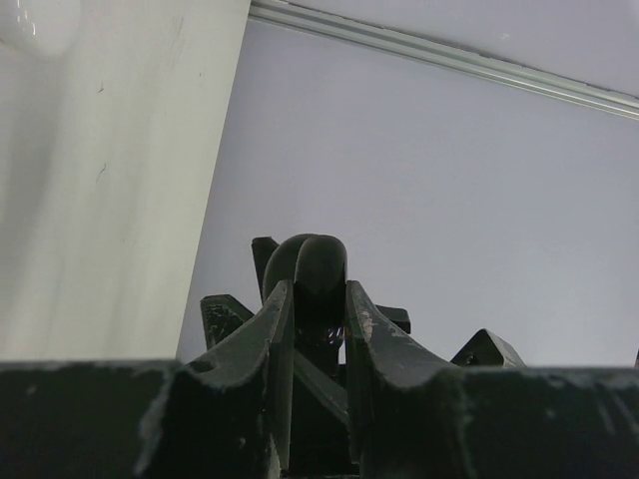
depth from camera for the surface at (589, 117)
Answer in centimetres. About 77.3cm.
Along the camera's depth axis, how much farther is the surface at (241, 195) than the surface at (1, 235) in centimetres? The gap is 51.7cm.
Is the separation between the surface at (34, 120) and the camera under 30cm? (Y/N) Y.
